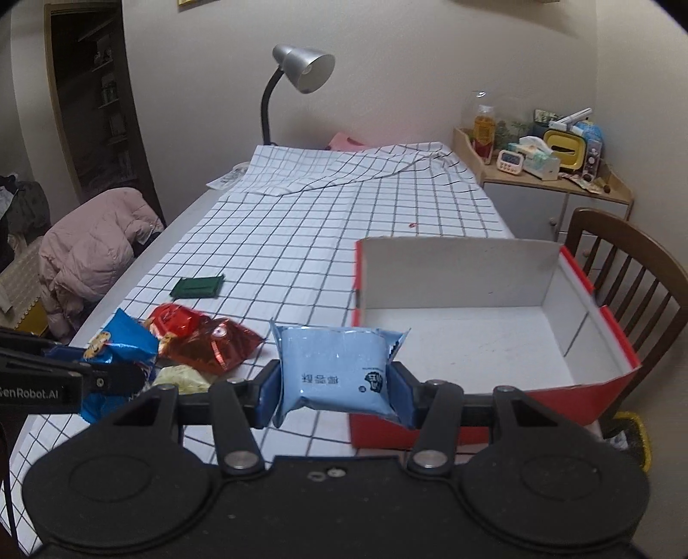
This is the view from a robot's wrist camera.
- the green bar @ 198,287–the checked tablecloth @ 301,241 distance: 8.4 in
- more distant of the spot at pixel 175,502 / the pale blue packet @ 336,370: the pale blue packet @ 336,370
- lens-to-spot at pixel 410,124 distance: 39.6 in
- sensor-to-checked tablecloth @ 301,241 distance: 23.6 in
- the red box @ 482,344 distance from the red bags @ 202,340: 13.3 in
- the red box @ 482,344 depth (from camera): 14.7 in
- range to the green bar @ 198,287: 19.3 in
